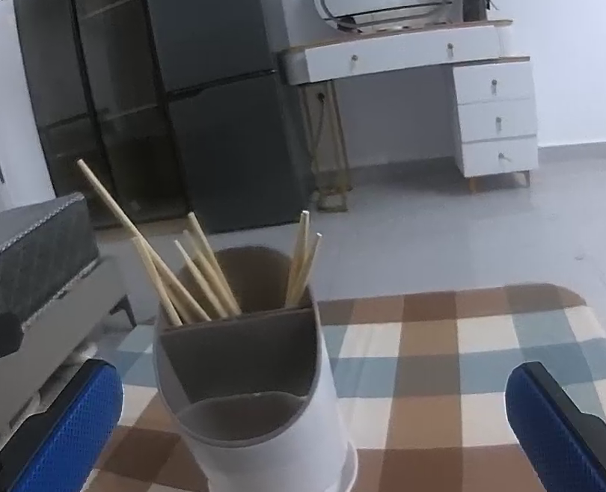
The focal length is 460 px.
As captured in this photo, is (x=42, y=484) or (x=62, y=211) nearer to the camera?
(x=42, y=484)

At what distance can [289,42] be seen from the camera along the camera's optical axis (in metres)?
2.153

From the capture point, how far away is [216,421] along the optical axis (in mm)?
268

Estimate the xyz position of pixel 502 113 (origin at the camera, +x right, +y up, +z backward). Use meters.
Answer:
(0.812, 0.538, -1.700)

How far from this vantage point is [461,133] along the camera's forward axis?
5.793ft

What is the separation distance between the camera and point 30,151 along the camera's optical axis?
2134mm

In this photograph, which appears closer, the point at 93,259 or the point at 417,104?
the point at 93,259

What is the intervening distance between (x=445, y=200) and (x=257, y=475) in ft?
5.837

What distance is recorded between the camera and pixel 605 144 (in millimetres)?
2063

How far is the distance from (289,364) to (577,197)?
70.57 inches

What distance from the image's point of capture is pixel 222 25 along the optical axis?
1.657 meters

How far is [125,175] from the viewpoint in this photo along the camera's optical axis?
6.898 feet

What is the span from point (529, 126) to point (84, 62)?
2.033 meters

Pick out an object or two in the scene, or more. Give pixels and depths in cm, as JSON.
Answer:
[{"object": "checked tablecloth", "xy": [455, 385], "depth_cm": 39.7}, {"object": "chopsticks", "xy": [215, 292], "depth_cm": 31.8}, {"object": "holder", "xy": [260, 422], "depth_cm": 26.8}]

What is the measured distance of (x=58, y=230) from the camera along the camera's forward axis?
1063 mm

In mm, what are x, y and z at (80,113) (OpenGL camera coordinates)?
(-1095, 640, -2004)

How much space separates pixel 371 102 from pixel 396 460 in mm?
2121
